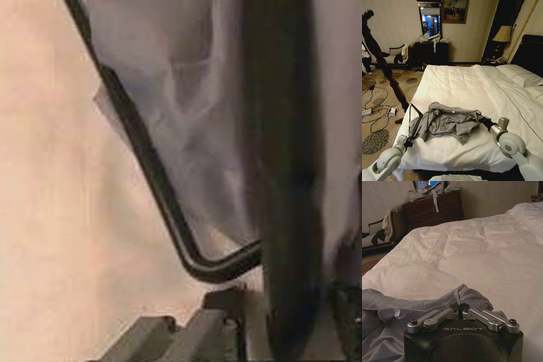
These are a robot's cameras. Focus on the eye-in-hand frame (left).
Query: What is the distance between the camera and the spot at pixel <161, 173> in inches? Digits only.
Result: 9.4
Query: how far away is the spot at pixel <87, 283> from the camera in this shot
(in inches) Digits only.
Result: 9.4
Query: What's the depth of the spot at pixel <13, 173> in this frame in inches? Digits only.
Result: 10.9
